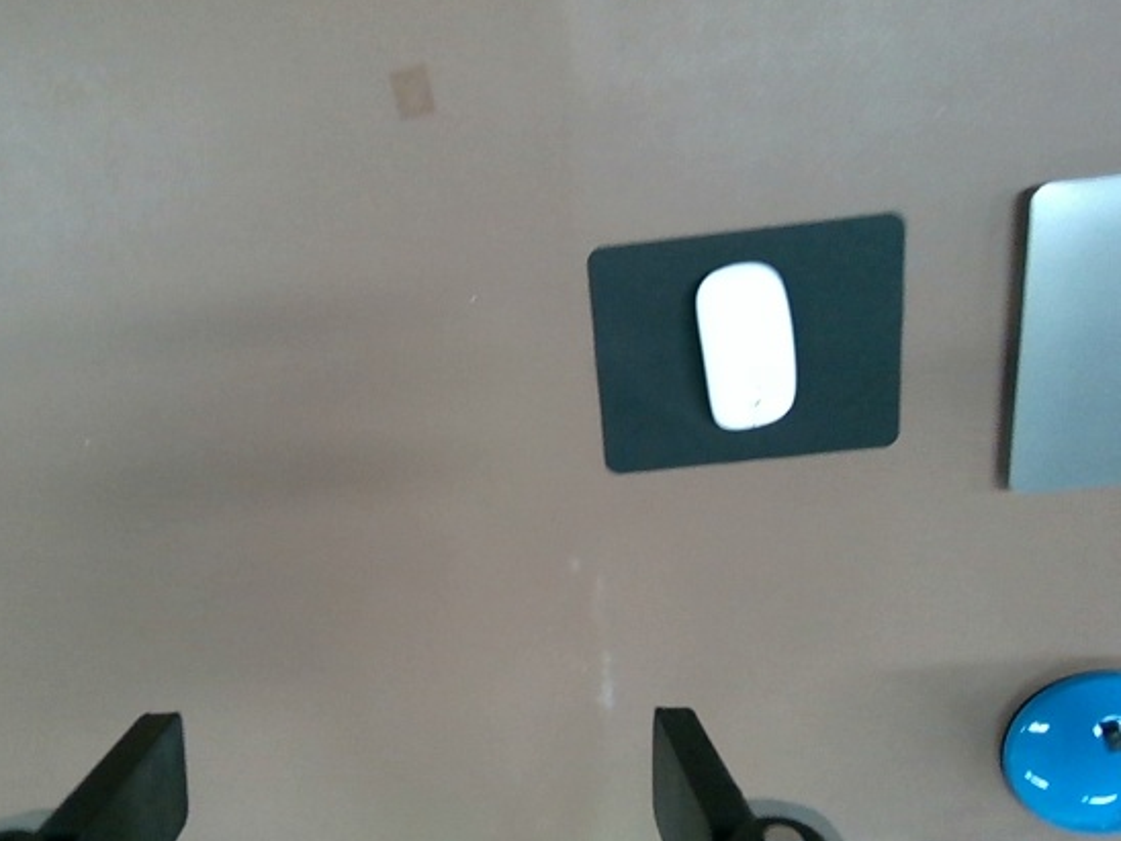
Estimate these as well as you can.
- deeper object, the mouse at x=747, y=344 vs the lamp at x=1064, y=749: The lamp.
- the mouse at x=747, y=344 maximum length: 114 mm.
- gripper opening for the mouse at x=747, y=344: 60 mm.
